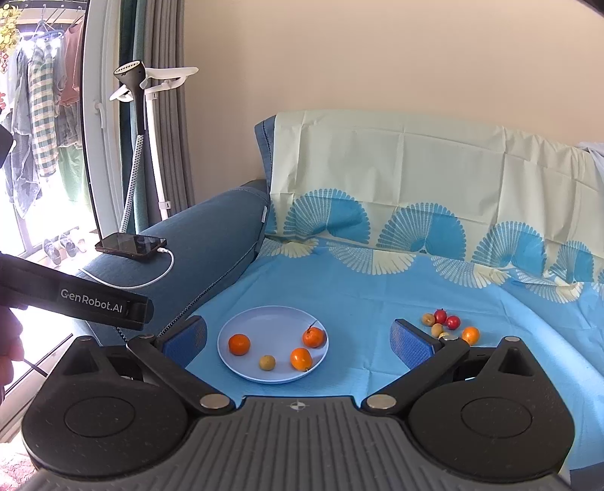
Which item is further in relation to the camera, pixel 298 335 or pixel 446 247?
pixel 446 247

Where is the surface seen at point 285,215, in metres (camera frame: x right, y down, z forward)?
(-0.041, -0.117, 0.864)

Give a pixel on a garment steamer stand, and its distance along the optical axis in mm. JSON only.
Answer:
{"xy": [144, 125], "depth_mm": 769}

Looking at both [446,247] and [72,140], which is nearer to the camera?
[446,247]

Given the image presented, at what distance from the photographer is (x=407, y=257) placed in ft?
2.487

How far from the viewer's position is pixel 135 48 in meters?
0.716

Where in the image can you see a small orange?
(470, 335)

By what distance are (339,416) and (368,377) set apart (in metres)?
0.432

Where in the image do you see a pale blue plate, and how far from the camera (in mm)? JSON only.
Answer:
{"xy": [264, 321], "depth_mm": 554}

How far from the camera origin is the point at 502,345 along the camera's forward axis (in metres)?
0.074

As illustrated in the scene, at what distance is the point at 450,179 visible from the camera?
2.341 feet

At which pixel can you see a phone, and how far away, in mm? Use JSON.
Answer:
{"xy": [130, 244], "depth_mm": 494}

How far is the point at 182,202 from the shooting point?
46.19 inches

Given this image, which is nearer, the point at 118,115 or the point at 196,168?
the point at 118,115

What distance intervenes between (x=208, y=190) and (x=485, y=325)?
1.160 meters

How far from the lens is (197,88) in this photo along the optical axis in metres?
1.010

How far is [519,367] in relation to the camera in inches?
2.59

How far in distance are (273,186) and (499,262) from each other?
746 mm

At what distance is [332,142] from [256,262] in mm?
415

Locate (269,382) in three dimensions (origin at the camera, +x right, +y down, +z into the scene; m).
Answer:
(-0.046, 0.199, 0.405)

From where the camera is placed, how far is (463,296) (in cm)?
61.9
